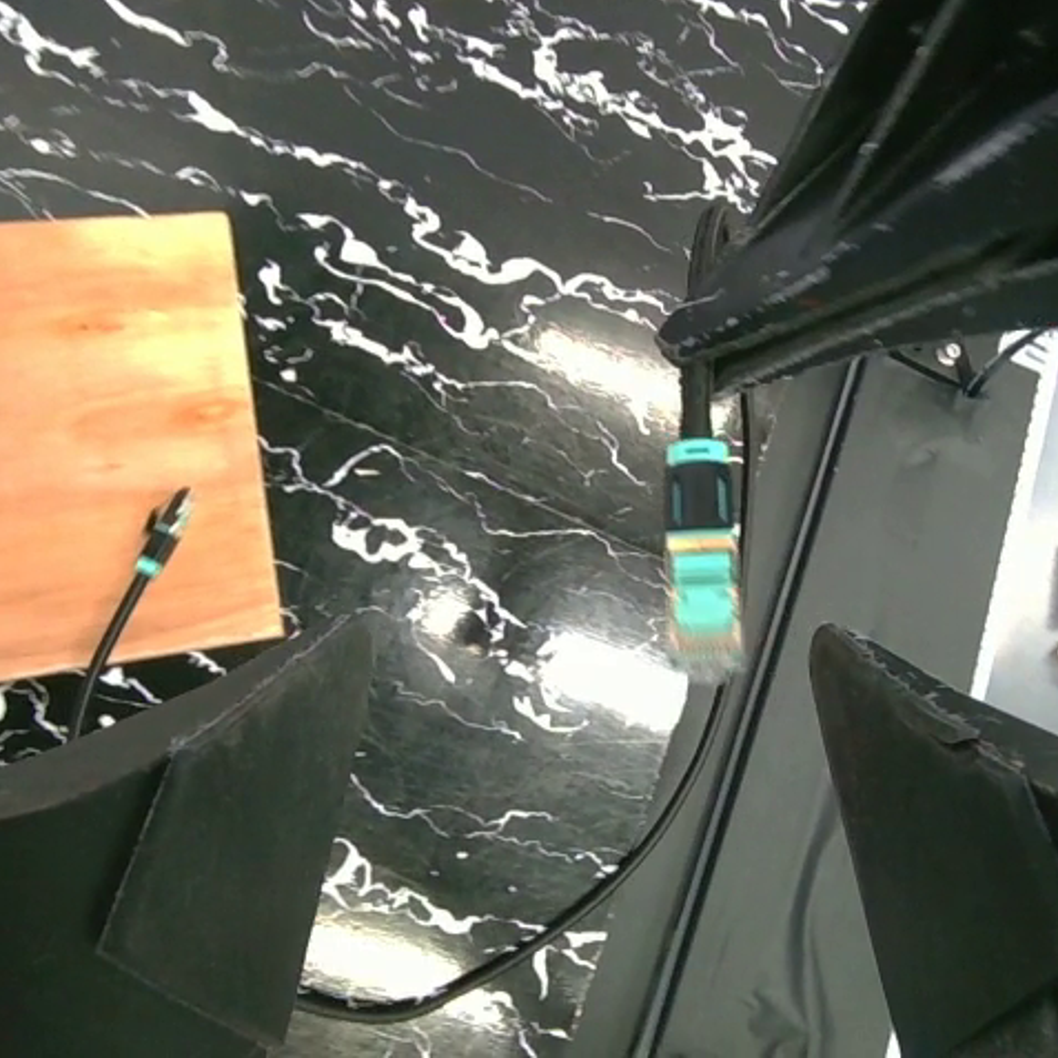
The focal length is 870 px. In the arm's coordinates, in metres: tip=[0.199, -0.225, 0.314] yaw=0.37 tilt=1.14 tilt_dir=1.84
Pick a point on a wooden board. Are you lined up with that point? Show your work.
Wooden board: pixel (69, 369)
Going straight down, the gripper lands at: (459, 722)
Error right in the picture ≈ -0.197 m
Error up in the picture ≈ 0.159 m
Picture right, in the arm's axes = (cos(yaw), sin(yaw)) = (cos(0.37), sin(0.37)) = (0.932, 0.362)
Picture up, in the arm's axes = (-sin(yaw), cos(yaw)) = (-0.362, 0.932)
Move = error right * picture right + error up * picture up = -0.197 * (0.932, 0.362) + 0.159 * (-0.362, 0.932) = (-0.241, 0.077) m
New position = tip + move = (0.199, -0.225) + (-0.241, 0.077) = (-0.042, -0.148) m
Length of the move = sqrt((-0.241)^2 + 0.077^2) = 0.253 m
Lined up (within 0.02 m)? 0.253 >= 0.02, so no
